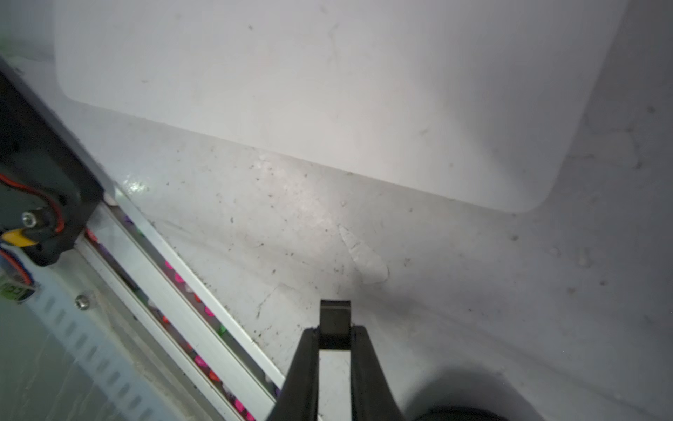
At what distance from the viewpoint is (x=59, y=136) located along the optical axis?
0.446ft

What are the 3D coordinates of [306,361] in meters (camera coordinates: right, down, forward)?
(-0.008, 0.046, 0.074)

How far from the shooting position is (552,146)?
0.085 m

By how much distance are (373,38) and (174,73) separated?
0.092 meters

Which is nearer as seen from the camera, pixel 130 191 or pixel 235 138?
pixel 235 138

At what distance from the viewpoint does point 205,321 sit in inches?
5.53

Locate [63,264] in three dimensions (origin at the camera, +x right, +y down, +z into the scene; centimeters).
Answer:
(-17.8, 3.6, 15.5)

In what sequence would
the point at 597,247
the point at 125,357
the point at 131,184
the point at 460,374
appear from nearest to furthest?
the point at 597,247, the point at 460,374, the point at 131,184, the point at 125,357

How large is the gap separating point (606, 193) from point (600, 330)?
51mm

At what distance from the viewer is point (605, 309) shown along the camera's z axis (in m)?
0.092

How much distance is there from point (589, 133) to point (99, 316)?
27.2cm

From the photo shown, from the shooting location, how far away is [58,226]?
13.2 centimetres

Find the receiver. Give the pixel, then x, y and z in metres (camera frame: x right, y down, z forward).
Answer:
(334,314), at (0.001, 0.041, 0.095)

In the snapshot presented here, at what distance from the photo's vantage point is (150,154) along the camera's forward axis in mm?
124

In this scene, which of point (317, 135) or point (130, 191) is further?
point (130, 191)

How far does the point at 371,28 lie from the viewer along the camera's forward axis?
8.8 cm

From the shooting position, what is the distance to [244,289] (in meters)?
0.127

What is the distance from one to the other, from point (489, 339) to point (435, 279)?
3.4 cm
